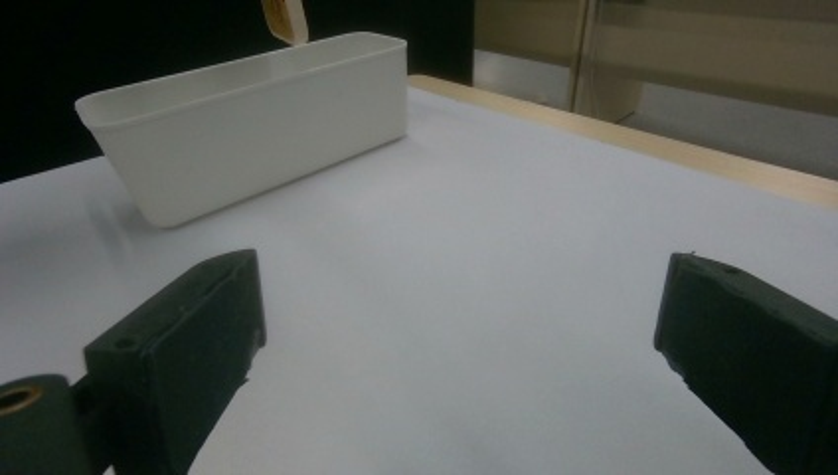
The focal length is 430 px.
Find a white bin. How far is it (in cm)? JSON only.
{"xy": [257, 119], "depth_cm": 35.1}
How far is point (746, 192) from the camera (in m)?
0.339
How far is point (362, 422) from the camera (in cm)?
20.8
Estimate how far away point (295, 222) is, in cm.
35.1
